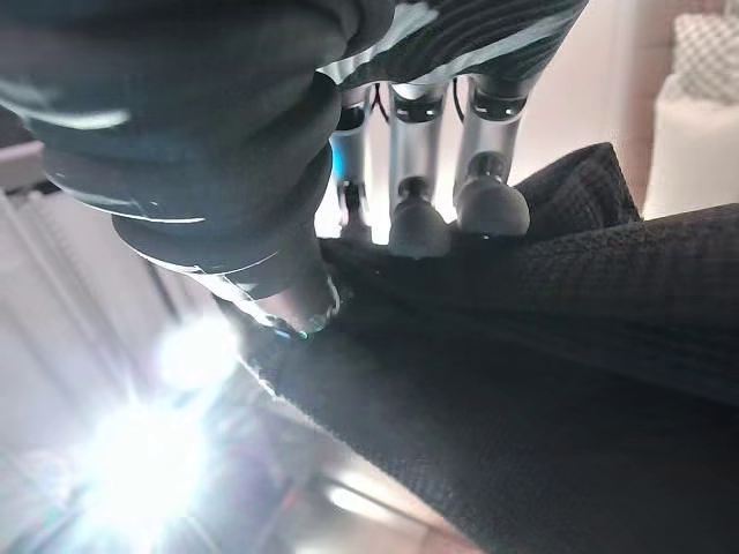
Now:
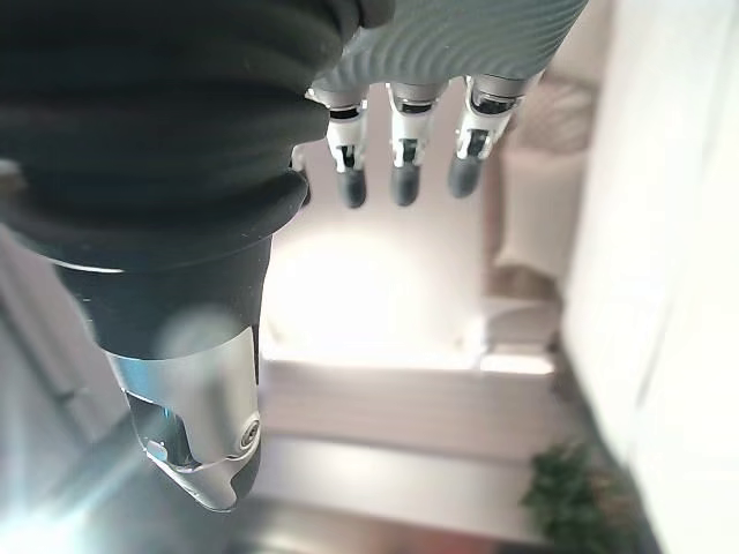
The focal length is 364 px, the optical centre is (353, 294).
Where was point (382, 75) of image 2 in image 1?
on the gripper
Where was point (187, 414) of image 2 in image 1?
moved
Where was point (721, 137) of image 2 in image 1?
out of view
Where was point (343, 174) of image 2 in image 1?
moved
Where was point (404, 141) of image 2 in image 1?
moved
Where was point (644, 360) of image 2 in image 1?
out of view
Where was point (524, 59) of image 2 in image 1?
on the gripper
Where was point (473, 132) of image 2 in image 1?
moved
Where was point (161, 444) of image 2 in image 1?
moved
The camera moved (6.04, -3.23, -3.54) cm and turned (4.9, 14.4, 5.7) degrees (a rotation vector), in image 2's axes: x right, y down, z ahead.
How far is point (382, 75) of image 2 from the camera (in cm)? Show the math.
Match in image 1: it moves with the camera, so can't triangulate
Depth ≈ 9.1 cm
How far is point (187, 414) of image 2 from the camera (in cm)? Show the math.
Match in image 1: it moved, so can't triangulate
Depth ≈ 6.7 cm
